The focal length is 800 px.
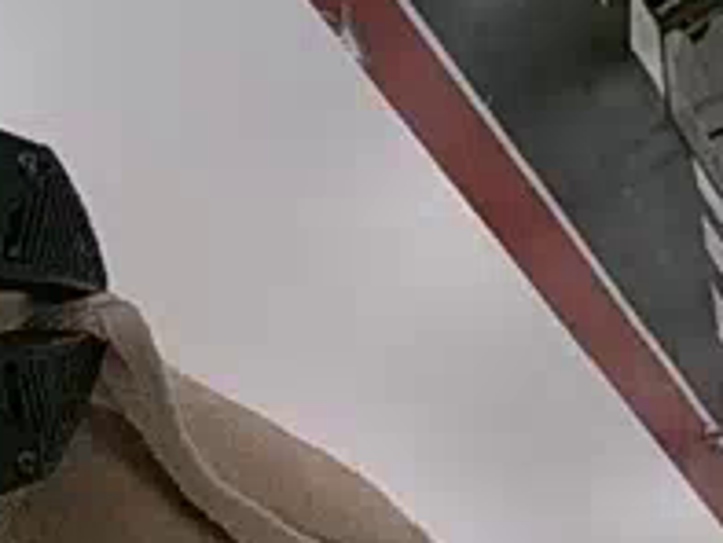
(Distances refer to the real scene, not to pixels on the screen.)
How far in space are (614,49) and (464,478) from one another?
5.94m

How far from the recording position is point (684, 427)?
3.36m

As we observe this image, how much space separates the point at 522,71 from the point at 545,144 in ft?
1.50

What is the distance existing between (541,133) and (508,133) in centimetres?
38.1

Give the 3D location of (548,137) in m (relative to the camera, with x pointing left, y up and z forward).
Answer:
(-0.856, 0.609, 3.660)

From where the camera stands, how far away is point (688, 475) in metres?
3.13

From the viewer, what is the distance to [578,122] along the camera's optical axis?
4182 millimetres

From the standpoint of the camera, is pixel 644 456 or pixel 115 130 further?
pixel 644 456

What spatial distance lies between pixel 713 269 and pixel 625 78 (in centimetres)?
151.7

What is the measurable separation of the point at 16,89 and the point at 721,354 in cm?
458.8

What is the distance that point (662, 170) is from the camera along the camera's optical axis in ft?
17.38

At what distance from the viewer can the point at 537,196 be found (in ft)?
10.50

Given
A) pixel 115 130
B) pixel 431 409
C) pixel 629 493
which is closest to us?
pixel 115 130

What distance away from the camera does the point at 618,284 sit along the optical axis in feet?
11.51

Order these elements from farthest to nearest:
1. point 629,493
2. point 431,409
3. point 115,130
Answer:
point 629,493, point 431,409, point 115,130

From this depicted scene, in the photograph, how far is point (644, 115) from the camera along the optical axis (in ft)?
18.36

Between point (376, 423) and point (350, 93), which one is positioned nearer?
point (376, 423)

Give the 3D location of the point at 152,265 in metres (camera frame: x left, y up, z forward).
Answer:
(0.093, 0.002, 0.356)

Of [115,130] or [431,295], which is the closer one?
[115,130]

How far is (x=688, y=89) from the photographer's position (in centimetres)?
715.7

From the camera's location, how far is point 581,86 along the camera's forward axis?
459.8 cm

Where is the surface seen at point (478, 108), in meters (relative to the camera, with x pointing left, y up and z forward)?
(-0.456, 0.630, 3.113)

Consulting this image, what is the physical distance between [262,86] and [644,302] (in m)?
3.49
